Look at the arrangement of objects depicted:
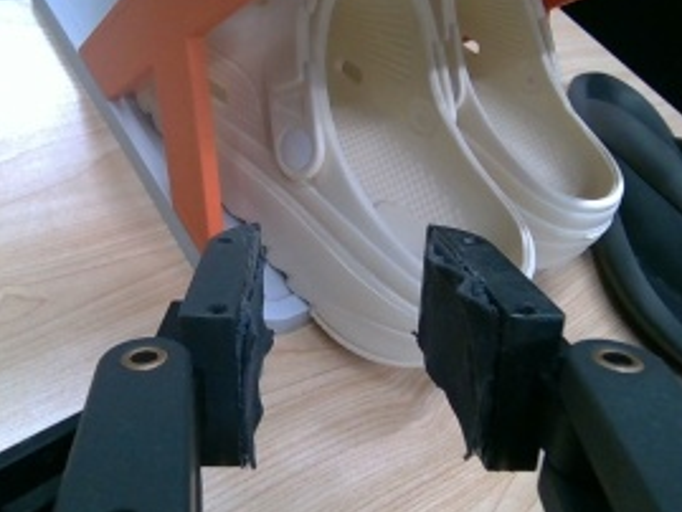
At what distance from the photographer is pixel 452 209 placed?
249 mm

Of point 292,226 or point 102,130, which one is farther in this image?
point 102,130

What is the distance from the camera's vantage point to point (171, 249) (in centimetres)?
23.6

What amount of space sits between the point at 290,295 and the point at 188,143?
7.5cm

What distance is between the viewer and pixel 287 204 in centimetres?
21.8

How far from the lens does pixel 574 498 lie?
0.244 feet

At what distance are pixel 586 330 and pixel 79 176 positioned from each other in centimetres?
27.5

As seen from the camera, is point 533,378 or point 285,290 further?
point 285,290

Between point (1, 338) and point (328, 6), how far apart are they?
17.2 cm

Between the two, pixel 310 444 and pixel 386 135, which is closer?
pixel 310 444

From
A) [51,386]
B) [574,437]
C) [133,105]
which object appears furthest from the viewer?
[133,105]

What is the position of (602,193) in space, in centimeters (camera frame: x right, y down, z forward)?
(12.7, -3.0, 28.2)

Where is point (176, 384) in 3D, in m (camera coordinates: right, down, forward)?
(-0.021, 0.016, 0.067)

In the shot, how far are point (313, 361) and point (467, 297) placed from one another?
0.493 feet

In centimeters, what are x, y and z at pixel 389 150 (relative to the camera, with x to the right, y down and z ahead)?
(2.2, -4.9, 26.3)

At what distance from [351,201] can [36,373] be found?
12.8cm

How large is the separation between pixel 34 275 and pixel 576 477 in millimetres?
199

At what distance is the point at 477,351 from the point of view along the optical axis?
87mm

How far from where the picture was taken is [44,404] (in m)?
0.178

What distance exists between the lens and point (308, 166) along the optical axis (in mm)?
206

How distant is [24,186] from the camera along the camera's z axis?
0.224 metres

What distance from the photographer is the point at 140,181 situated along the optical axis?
25.1 centimetres

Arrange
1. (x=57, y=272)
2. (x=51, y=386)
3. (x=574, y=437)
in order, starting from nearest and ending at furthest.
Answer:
1. (x=574, y=437)
2. (x=51, y=386)
3. (x=57, y=272)
